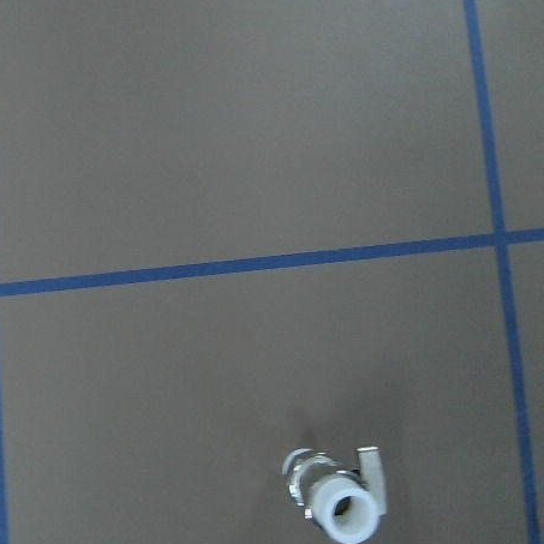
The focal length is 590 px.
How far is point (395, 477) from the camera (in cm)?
44.1
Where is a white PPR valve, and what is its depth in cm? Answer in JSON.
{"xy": [345, 500], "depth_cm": 38.3}
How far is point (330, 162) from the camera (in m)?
0.46
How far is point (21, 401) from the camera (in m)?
0.43
